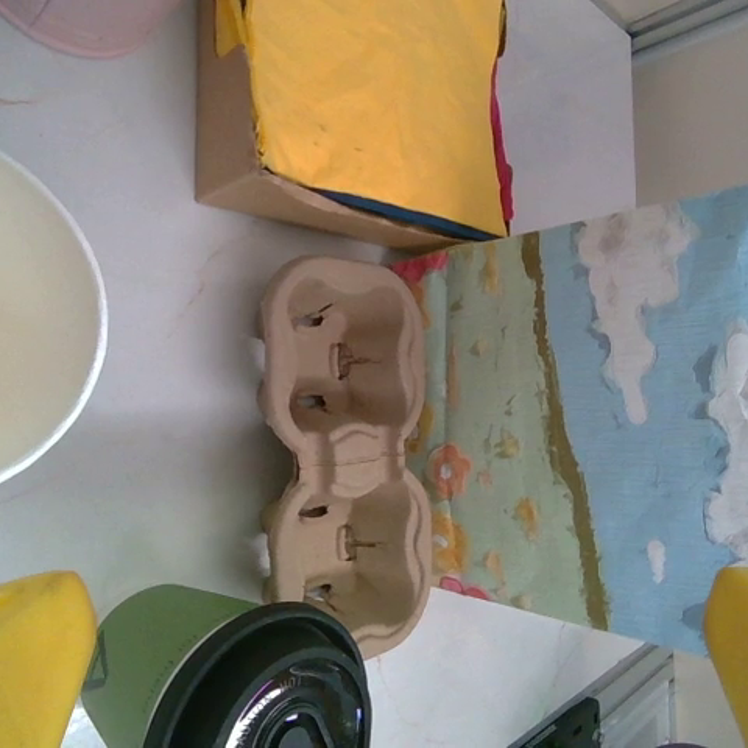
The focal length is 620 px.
Trimming the image upward from its lower edge, which of the tan cardboard cup carrier @ 343,390 or the black lid @ 278,678 is the last to be trimmed off?
the tan cardboard cup carrier
If the picture were mirrored top-to-bottom, would the black lid @ 278,678 then sit nearer the bottom edge than the tan cardboard cup carrier @ 343,390?
no
